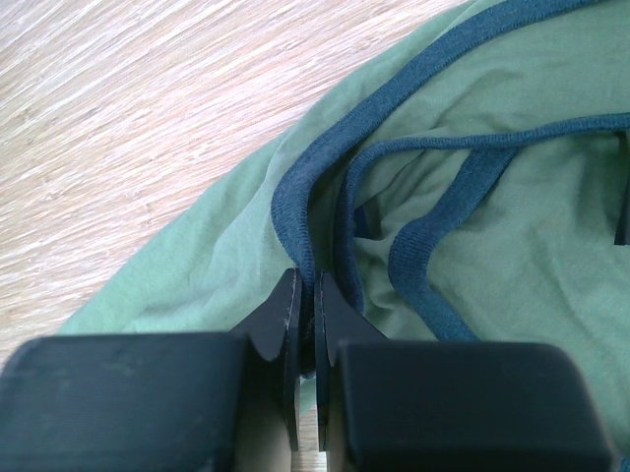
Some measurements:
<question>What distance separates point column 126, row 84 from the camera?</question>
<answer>28.6 centimetres</answer>
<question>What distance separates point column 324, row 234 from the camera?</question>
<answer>18.5 centimetres</answer>
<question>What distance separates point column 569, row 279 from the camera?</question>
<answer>16.9 centimetres</answer>
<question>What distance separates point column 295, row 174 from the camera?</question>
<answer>15.8 centimetres</answer>
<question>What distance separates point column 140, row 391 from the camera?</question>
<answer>3.2 centimetres</answer>
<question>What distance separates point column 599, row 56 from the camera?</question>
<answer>16.4 centimetres</answer>
